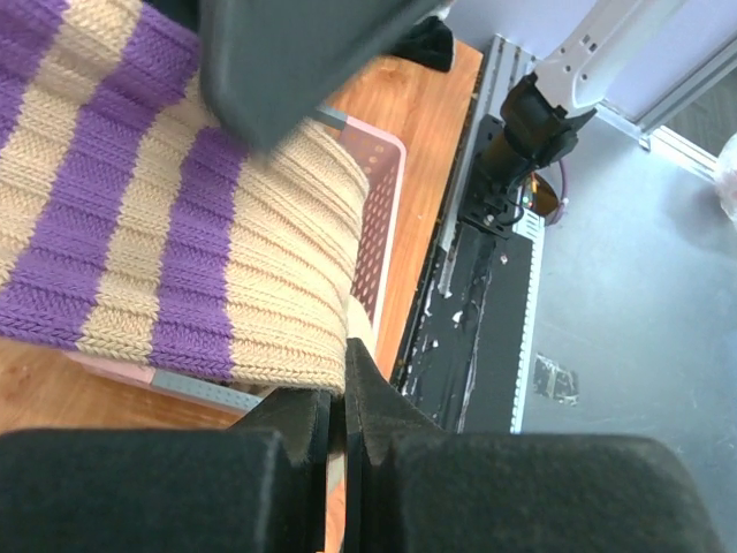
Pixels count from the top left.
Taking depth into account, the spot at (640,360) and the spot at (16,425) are 63.8 centimetres apart.
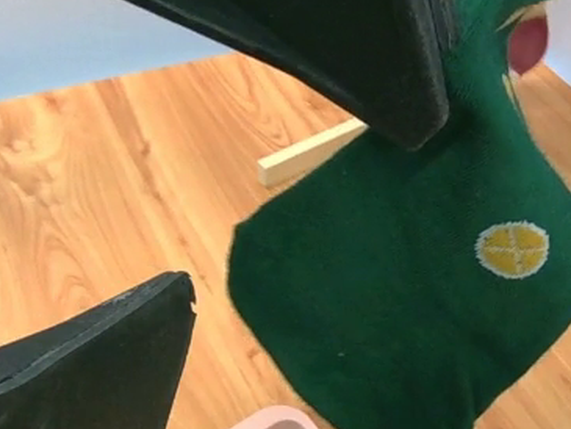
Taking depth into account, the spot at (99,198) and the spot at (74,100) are 13.0 centimetres apart.
